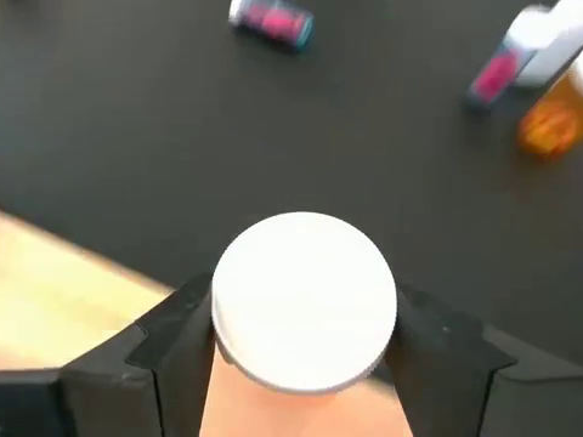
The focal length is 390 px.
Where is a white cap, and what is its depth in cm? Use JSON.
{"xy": [304, 313], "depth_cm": 9.5}
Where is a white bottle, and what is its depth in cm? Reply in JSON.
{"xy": [544, 66], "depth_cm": 29.3}
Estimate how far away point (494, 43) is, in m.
0.321
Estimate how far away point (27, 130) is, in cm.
27.4
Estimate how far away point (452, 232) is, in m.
0.257
